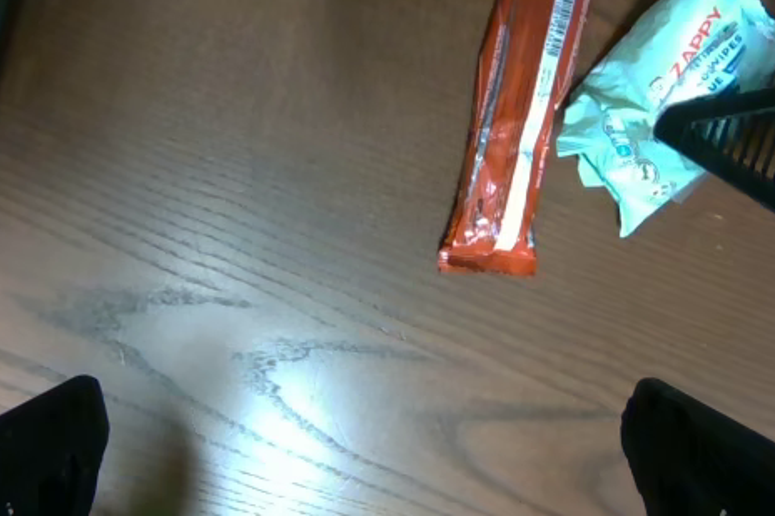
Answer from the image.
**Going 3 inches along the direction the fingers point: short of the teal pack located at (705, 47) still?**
Yes.

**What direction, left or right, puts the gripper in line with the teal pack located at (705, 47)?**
Right.

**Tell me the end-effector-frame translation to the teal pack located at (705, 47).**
6.3 inches right; 1.3 inches up; 7.4 inches forward.

